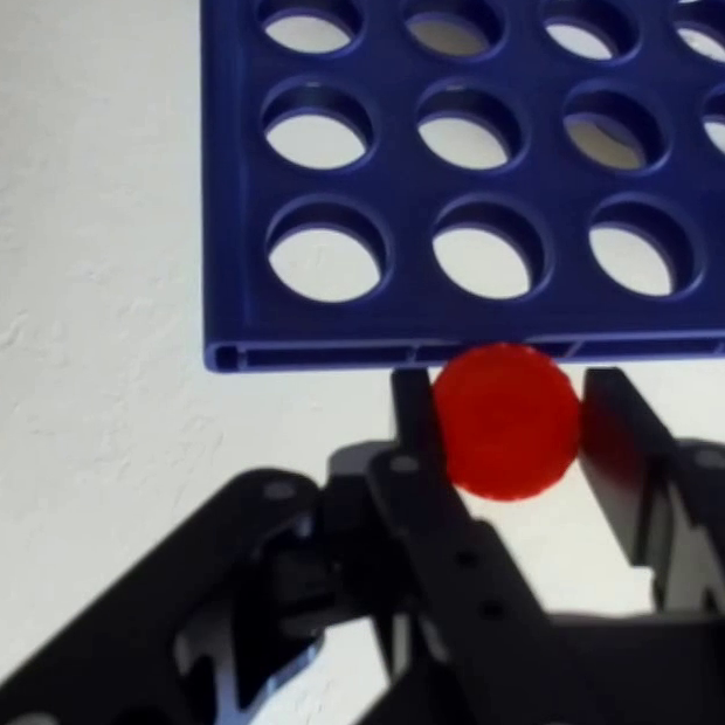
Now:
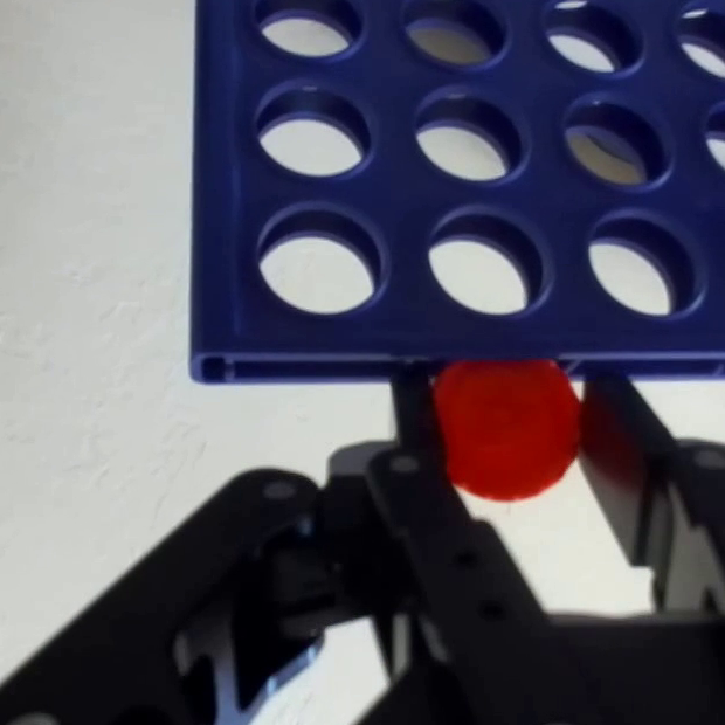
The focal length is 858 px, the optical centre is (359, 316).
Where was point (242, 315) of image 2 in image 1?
[253, 305]
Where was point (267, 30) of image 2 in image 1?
[270, 29]
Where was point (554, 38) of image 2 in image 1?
[552, 27]
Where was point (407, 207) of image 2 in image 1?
[411, 197]
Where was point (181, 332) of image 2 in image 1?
[195, 325]
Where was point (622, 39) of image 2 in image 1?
[619, 26]
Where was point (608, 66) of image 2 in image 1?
[606, 53]
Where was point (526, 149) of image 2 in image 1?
[526, 137]
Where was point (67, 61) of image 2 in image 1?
[77, 64]
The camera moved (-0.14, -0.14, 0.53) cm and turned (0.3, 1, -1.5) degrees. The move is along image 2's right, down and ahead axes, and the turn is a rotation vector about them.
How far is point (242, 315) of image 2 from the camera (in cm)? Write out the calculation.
Match in image 1: (253, 305)
Lens distortion: small
With the camera's turn undone = (253, 305) rotated by (-0.3, -1, 1.5) degrees = (238, 306)
Parallax in y = 306 - 315 = -9 px, too small to triangulate
Depth by eye ~ 16.2 cm
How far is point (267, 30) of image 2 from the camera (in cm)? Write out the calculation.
Match in image 1: (270, 29)
Lens distortion: small
With the camera's turn undone = (270, 29) rotated by (-0.3, -1, 1.5) degrees = (262, 31)
Parallax in x = 262 - 267 = -5 px, too small to triangulate
Depth by eye ~ 20.1 cm
